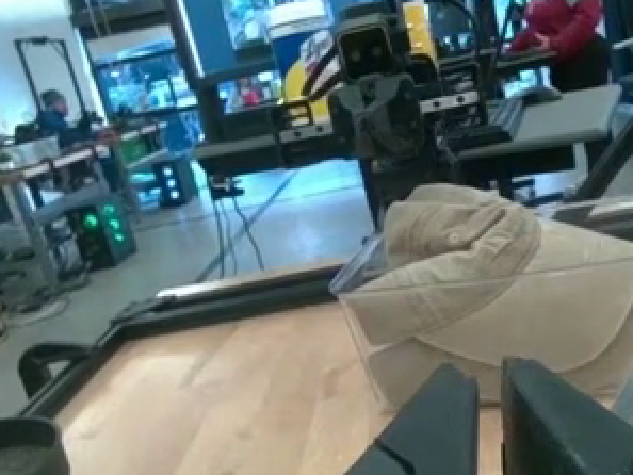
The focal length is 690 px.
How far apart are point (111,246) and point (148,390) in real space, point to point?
466.5 centimeters.

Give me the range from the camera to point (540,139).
113.4 centimeters.

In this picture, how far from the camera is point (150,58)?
544.6 centimeters.

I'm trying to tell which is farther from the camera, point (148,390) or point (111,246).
Point (111,246).

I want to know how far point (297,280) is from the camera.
87.0 centimeters.

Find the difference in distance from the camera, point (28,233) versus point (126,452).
440.7 centimeters.

